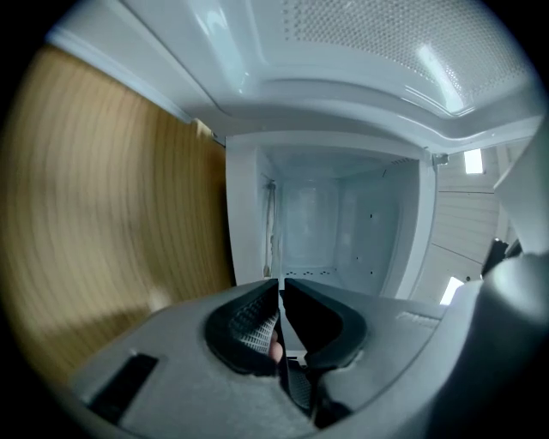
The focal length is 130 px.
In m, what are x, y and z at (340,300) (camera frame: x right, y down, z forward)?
(0.040, 0.050, 0.066)

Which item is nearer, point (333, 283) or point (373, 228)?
point (373, 228)

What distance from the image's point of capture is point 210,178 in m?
0.120

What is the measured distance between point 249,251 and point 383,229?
0.188 meters

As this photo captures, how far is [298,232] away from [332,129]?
0.980 ft

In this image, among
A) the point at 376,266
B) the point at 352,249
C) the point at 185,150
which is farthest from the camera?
the point at 352,249

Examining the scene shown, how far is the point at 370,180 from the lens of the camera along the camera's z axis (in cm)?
19.0

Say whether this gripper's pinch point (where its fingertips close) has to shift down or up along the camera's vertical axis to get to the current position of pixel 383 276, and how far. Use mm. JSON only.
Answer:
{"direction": "down", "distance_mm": 30}

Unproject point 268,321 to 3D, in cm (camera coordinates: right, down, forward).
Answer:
(-0.6, 8.5, 9.1)

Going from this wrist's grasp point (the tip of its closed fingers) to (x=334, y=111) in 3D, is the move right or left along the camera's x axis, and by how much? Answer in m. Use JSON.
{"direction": "right", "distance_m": 0.030}

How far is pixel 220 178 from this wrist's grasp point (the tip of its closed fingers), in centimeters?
12.5

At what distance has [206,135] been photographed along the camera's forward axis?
10.2 cm

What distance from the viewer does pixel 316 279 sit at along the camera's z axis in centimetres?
32.5

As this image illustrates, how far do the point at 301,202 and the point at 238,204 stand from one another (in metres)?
0.257

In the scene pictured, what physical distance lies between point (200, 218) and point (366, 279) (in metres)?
0.266

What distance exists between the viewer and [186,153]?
8.4cm

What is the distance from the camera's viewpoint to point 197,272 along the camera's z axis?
0.106 m

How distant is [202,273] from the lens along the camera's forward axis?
0.113 metres

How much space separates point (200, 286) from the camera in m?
0.107

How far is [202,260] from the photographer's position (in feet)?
0.375

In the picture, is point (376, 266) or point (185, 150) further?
point (376, 266)

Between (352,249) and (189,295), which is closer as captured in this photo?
(189,295)

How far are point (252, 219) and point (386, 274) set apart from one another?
0.621 ft

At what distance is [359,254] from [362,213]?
3.15 inches

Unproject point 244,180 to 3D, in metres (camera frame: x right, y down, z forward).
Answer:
(-0.026, -0.032, 0.107)

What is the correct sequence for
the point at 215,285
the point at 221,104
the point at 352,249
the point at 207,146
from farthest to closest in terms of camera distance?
the point at 352,249 → the point at 215,285 → the point at 207,146 → the point at 221,104

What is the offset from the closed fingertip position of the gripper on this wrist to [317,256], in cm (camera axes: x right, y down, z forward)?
(11.7, 6.2, 25.7)
